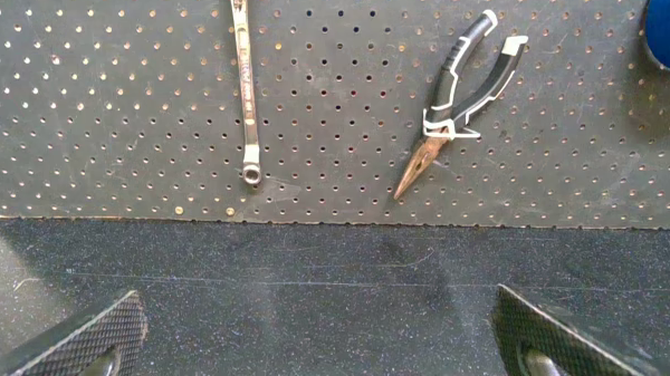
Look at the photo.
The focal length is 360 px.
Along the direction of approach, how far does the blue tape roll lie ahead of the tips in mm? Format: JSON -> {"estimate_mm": 256}
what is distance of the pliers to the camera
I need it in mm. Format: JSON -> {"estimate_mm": 307}
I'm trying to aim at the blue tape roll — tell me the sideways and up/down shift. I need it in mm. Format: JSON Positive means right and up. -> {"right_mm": 253, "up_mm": 66}
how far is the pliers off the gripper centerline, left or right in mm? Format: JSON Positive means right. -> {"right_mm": 102}
